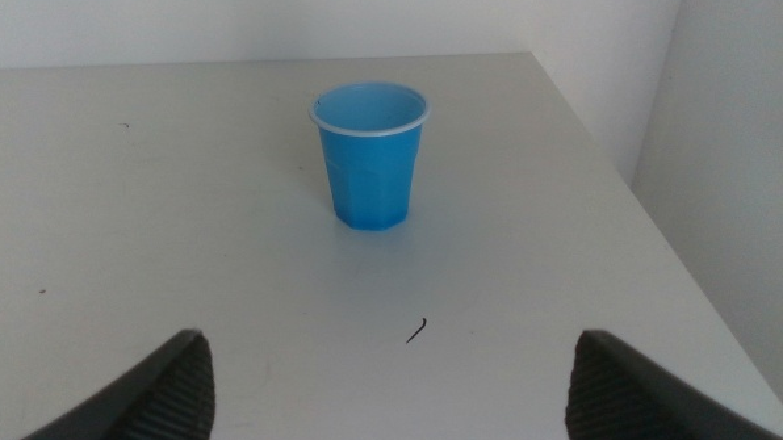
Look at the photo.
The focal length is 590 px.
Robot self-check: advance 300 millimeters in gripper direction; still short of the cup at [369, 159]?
No
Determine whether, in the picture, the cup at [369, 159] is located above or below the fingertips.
Above
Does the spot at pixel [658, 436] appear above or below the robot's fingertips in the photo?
Below
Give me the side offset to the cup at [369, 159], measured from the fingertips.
Left 4 millimeters
